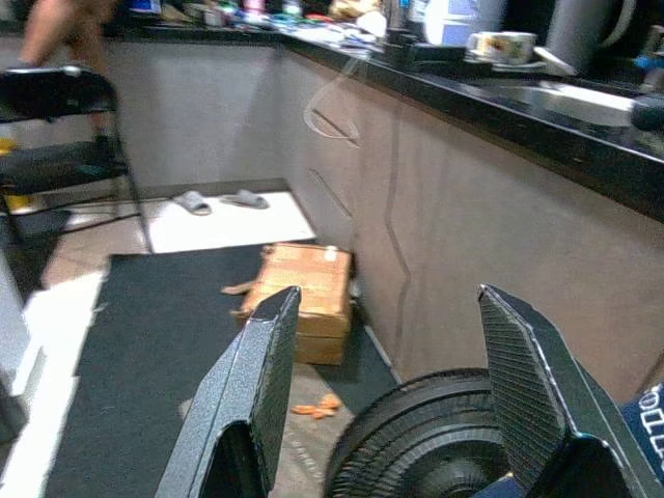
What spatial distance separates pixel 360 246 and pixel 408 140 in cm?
43.1

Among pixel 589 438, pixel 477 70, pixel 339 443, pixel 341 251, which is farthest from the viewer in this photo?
pixel 341 251

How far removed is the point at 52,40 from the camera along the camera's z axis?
1270 mm

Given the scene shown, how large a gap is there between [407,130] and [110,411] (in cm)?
98.1

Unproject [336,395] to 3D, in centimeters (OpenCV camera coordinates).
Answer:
(0.4, 38.4, 111.9)

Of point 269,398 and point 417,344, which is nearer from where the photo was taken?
point 269,398

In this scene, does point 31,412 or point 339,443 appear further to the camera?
point 31,412

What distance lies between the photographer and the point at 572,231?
0.57 metres

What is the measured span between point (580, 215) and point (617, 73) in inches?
23.84

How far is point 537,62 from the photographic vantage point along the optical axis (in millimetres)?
1083

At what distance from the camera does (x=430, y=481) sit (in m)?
0.48

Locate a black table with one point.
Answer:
[518, 98]

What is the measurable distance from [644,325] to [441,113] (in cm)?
51.0

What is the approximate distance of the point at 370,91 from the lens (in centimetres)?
110.0

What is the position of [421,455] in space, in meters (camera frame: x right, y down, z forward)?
(0.096, 0.228, 0.470)

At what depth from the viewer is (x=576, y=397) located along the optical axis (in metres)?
0.07

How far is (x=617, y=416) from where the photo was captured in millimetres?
68

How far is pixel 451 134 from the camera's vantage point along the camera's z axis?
0.81 meters
